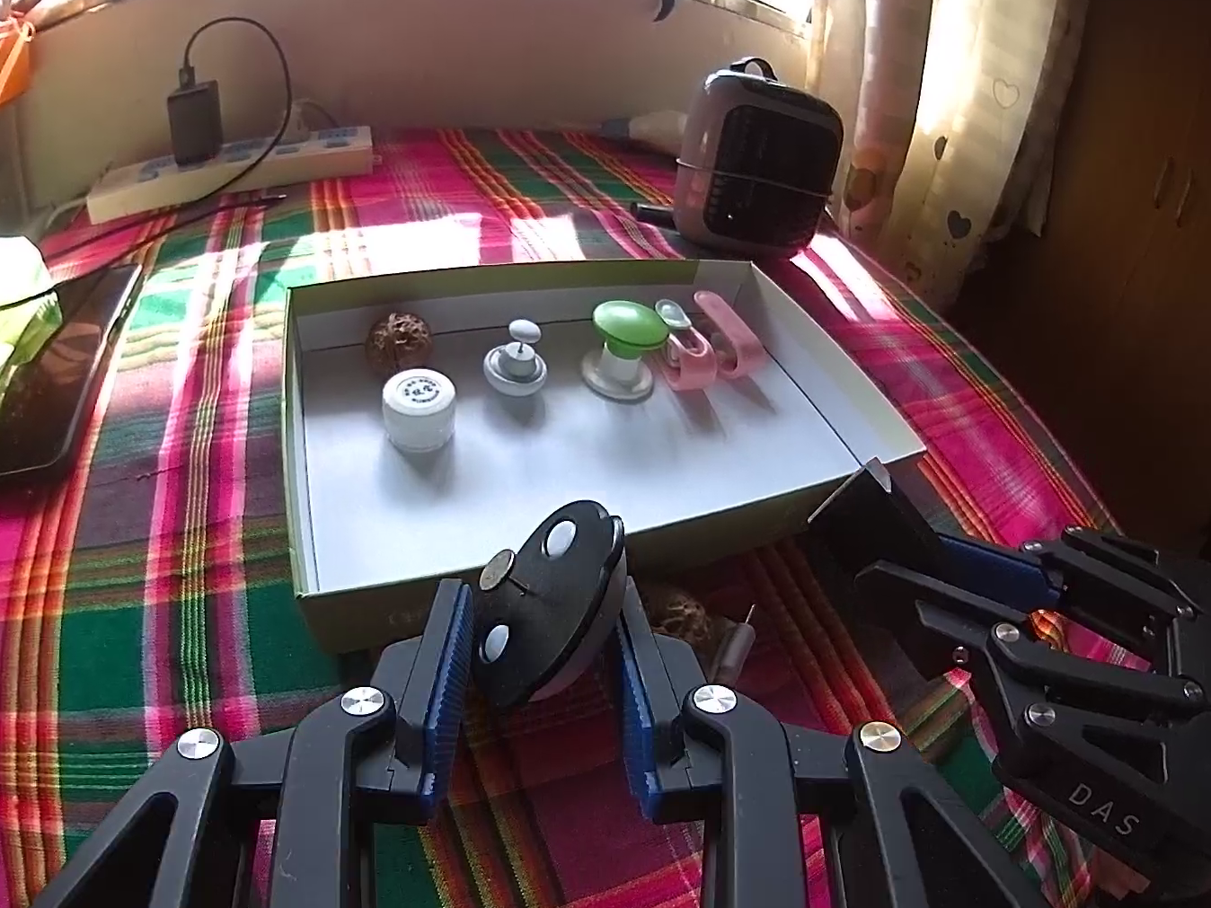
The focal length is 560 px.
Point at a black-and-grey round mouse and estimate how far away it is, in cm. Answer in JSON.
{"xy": [550, 614], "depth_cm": 10.1}
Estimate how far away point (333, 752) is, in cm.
6.6
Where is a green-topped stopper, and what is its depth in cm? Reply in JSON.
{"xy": [625, 345], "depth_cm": 21.9}
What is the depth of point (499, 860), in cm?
11.6
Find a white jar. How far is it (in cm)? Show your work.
Pixel: (419, 410)
Edge pixels: (418, 368), (418, 454)
Size in pixels = 454 − 368 = 86 px
Physical size ≈ 3.2 cm
Depth = focal length × physical size / size in pixels = 560 × 3.2 / 86 = 20.8 cm
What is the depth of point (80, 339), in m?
0.215
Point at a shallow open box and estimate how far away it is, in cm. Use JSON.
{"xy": [320, 525], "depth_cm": 17.5}
